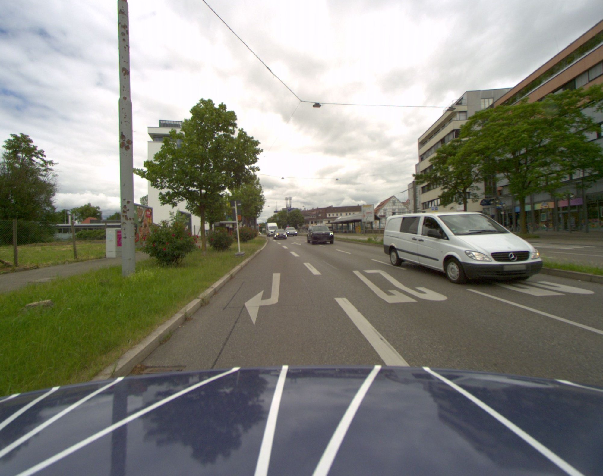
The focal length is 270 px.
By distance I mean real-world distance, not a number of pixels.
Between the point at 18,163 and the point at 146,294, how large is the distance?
126 ft

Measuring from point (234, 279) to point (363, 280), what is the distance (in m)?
4.10

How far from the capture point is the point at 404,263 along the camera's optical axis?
9588 millimetres

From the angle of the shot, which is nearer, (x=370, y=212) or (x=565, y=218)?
(x=565, y=218)

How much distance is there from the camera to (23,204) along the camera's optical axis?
101 feet

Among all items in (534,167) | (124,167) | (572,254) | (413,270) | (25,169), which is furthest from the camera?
(25,169)

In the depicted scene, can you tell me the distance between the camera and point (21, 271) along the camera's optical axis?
9.27 m

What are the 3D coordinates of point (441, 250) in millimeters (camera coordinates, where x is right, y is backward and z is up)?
(3751, -7635, -325)

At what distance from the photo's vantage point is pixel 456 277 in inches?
286

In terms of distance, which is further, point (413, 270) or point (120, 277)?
point (413, 270)

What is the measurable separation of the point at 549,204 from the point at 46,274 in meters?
45.2

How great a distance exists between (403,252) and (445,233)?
1418mm

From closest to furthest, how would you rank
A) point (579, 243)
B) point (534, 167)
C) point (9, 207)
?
1. point (579, 243)
2. point (534, 167)
3. point (9, 207)

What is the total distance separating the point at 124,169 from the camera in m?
7.53

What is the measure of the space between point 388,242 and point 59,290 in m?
10.0

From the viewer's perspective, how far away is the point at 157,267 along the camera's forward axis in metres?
9.88

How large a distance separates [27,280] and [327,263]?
35.5ft

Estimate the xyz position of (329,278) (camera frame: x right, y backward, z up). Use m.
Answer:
(0.89, -9.11, -1.32)

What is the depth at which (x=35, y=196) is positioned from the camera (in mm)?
31829

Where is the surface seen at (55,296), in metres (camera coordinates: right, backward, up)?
(-5.27, -5.62, -1.26)

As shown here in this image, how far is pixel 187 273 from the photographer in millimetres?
8879

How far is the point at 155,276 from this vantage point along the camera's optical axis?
8.08 metres

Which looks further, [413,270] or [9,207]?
[9,207]
